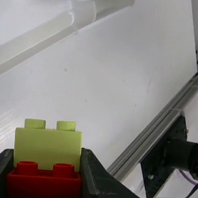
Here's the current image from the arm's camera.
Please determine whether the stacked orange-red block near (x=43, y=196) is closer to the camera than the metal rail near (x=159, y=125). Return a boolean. True
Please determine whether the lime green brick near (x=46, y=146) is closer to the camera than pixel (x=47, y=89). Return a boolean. True
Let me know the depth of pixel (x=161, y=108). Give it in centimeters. Close to 62.2 cm.
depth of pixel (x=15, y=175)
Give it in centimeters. Estimated at 11.3 cm.
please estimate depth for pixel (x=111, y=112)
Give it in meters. That's 0.479 m.
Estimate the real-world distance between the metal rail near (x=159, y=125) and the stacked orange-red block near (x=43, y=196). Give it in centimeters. Looks like 53.1 cm.
